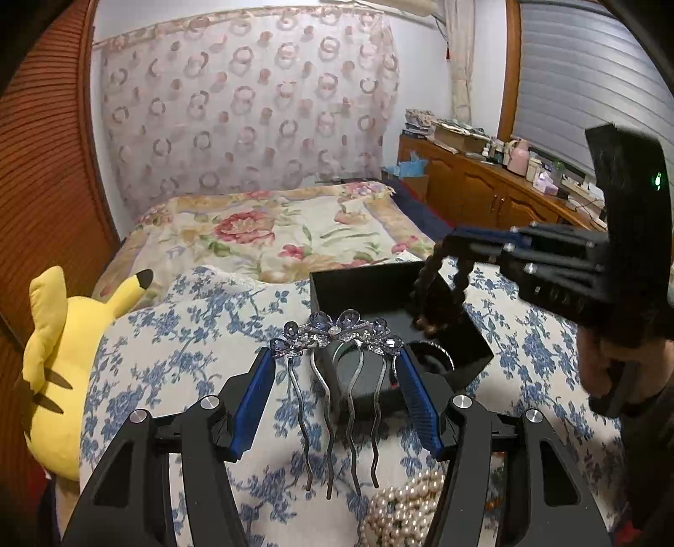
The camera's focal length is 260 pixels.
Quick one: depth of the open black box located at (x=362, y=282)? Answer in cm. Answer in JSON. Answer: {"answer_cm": 25.7}
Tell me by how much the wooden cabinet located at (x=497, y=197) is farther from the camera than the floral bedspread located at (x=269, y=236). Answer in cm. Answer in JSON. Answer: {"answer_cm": 29.6}
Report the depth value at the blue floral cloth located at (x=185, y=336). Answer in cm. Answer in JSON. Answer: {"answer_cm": 24.1}
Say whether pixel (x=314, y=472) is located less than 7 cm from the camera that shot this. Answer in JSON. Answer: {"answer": false}
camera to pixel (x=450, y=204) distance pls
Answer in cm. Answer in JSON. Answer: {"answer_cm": 162.4}
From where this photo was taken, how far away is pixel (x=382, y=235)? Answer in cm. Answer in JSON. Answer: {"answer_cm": 96.6}
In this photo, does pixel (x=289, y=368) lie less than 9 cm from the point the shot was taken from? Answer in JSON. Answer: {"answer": false}
